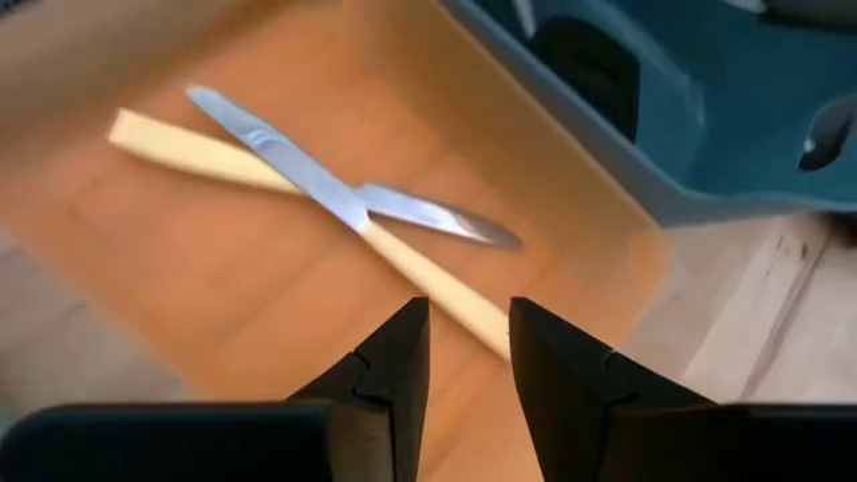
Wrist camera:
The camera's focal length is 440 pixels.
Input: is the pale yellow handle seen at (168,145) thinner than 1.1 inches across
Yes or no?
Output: yes
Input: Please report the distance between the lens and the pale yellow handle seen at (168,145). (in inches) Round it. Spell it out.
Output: eight inches
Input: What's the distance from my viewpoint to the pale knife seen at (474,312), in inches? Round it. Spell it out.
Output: nine inches
